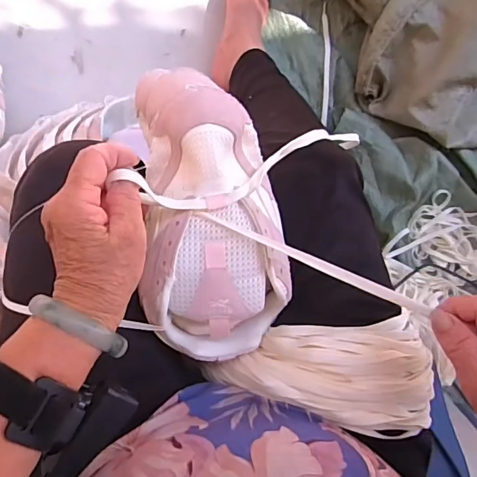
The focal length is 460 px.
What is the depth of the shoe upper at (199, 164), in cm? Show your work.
Edge pixels: (203, 74), (206, 361)
True size ≈ 23.5 cm
Apparent size = √((206 - 203)² + (361 - 74)²) = 287 px
Distance from the camera = focal length · true size / apparent size = 460 · 23.5 / 287 = 37.7 cm
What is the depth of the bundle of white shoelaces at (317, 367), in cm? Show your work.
Edge pixels: (208, 378), (431, 352)
True size ≈ 19.1 cm
Apparent size = √((431 - 208)² + (378 - 352)²) = 225 px
Distance from the camera = focal length · true size / apparent size = 460 · 19.1 / 225 = 39.0 cm
